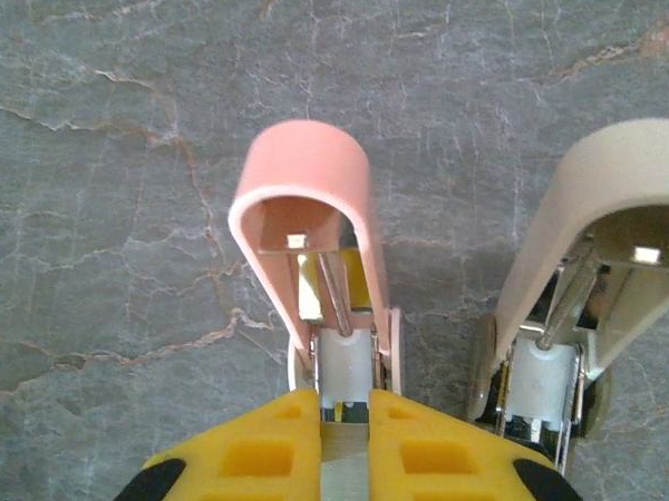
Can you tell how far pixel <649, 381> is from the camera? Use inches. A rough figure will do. It's roughly 4 inches from the lens.
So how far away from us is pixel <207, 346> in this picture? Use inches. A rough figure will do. Its depth is about 5 inches.
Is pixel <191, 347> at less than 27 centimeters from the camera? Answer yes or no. yes
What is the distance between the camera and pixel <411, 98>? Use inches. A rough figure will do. It's 5 inches away.
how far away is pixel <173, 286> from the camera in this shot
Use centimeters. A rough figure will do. Around 14 centimeters.
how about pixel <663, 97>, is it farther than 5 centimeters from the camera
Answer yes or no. yes
